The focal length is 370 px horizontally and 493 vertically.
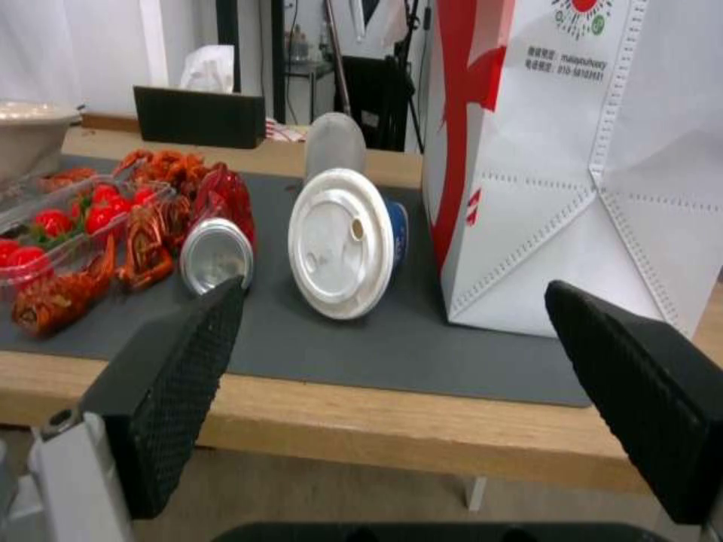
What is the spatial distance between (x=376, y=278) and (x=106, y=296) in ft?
0.75

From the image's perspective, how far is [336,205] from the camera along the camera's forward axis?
0.27 metres

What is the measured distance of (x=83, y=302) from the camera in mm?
279

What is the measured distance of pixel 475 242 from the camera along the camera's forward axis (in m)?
0.28

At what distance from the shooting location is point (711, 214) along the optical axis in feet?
0.81

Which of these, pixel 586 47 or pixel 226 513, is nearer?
pixel 586 47

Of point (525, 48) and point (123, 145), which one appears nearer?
point (525, 48)

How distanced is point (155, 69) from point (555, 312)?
2.884 ft

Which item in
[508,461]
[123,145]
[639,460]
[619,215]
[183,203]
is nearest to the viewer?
[639,460]

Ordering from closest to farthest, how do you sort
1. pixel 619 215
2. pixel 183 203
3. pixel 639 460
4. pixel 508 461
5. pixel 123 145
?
pixel 639 460, pixel 508 461, pixel 619 215, pixel 183 203, pixel 123 145

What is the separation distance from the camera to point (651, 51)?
9.12 inches

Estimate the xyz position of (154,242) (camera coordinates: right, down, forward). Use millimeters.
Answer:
(-194, -19, 338)

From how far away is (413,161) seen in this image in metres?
0.75

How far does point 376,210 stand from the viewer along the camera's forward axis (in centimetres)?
27.0

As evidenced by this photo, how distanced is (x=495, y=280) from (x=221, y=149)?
0.61 metres

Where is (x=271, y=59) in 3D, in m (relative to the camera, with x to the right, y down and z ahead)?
(-0.328, -0.572, 1.309)

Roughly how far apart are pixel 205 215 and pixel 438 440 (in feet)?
0.79

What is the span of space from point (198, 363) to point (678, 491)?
10.9 cm

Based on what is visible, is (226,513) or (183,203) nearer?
(183,203)

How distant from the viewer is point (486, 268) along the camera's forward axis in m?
0.28

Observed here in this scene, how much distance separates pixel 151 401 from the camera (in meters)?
0.07

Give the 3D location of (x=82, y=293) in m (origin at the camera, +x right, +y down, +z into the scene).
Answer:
(-0.215, 0.014, 0.276)

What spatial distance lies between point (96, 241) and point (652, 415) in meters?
0.38
